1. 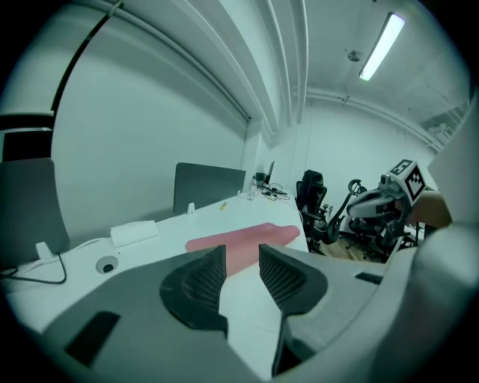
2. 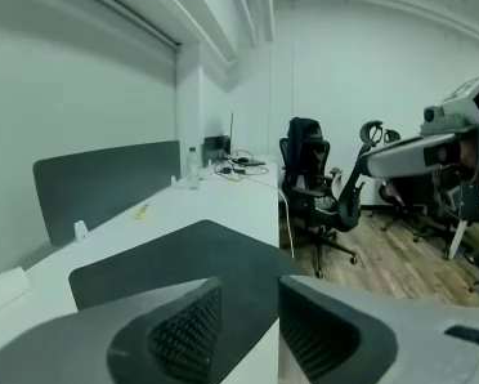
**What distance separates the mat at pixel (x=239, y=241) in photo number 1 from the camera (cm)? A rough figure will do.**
38 cm

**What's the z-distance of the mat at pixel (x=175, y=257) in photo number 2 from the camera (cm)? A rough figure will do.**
47 cm

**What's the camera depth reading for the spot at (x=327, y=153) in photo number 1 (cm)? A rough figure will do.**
196 cm

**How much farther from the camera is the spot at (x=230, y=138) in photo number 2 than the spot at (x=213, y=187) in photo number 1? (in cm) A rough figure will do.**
96 cm

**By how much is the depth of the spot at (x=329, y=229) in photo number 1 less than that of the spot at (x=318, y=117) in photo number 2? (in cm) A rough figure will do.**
114 cm

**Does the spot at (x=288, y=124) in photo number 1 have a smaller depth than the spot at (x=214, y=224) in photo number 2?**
no

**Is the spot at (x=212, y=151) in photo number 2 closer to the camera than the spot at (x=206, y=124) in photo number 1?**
no

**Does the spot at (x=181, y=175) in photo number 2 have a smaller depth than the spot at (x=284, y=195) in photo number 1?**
yes

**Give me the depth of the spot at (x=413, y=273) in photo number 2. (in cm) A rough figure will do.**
125 cm

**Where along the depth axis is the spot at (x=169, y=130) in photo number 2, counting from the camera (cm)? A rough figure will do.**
144 cm

